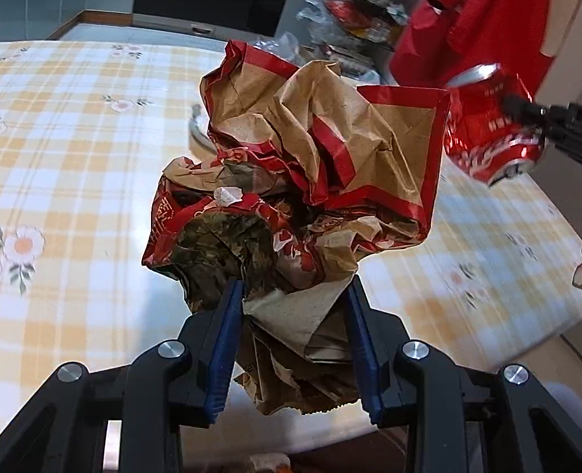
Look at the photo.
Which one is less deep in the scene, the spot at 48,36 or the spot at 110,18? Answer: The spot at 48,36 is in front.
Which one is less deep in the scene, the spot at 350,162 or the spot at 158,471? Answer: The spot at 158,471 is in front.
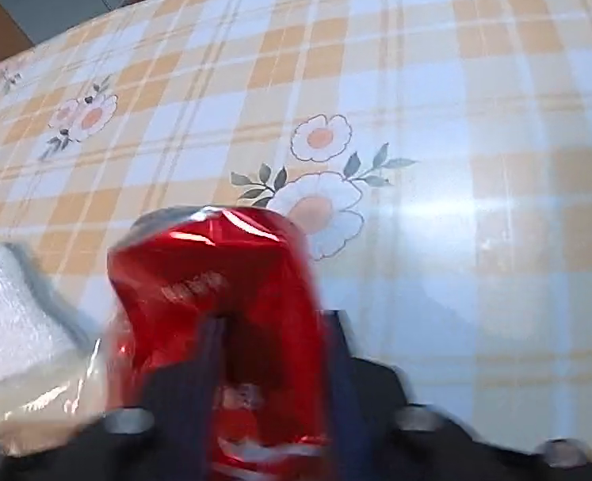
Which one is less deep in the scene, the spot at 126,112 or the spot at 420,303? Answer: The spot at 420,303 is in front.
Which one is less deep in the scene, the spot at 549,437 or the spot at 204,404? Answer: The spot at 204,404 is in front.
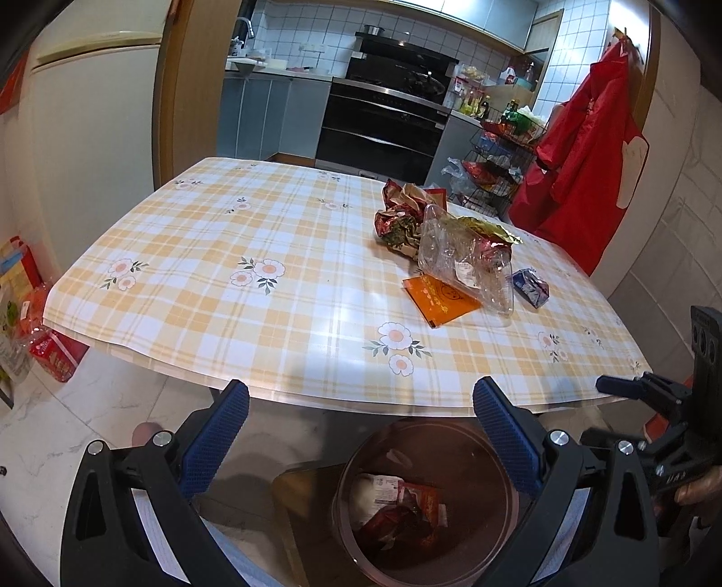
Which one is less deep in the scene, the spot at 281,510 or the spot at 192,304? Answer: The spot at 192,304 is in front.
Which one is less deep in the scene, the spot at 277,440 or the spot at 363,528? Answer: The spot at 363,528 is in front.
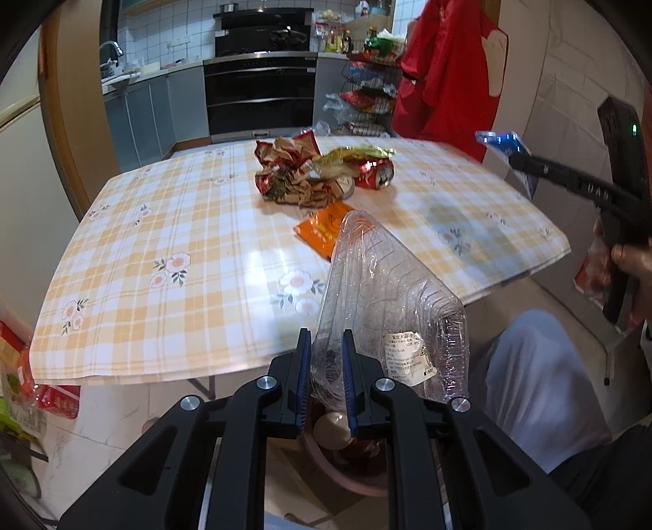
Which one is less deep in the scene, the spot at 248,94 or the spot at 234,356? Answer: The spot at 234,356 is in front.
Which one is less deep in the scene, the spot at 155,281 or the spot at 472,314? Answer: The spot at 155,281 is in front.
